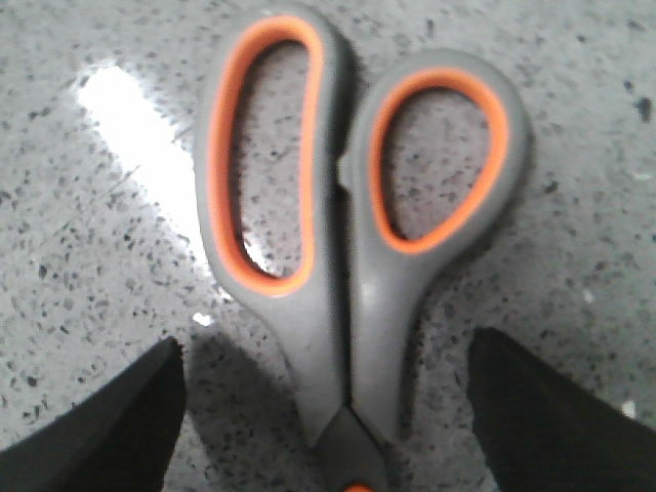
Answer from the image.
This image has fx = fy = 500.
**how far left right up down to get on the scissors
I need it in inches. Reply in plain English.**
You'd go 0.1 in right and 0.3 in up.

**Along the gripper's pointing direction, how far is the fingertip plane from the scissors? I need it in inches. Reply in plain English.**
0.2 in in the pointing direction.

